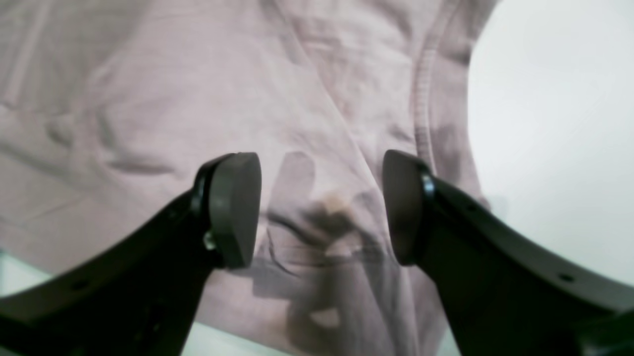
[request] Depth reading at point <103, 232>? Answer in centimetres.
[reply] 17.1 centimetres.
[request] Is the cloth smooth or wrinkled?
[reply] The cloth is wrinkled.
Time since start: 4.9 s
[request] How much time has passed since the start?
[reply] 4.9 s have passed since the start.
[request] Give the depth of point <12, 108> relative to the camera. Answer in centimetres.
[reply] Around 18.6 centimetres.
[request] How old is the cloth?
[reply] Can't tell from the photo.
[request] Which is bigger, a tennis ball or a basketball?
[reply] A basketball is bigger than a tennis ball.
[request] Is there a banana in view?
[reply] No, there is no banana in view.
